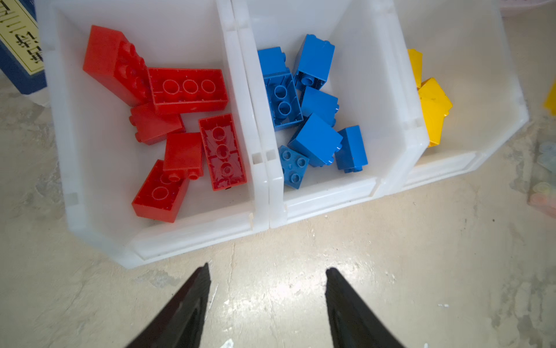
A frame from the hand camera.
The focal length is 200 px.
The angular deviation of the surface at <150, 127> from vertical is 85°.
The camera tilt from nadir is 11°.
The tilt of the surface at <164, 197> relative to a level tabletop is 33°.
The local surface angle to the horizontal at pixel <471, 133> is 80°.
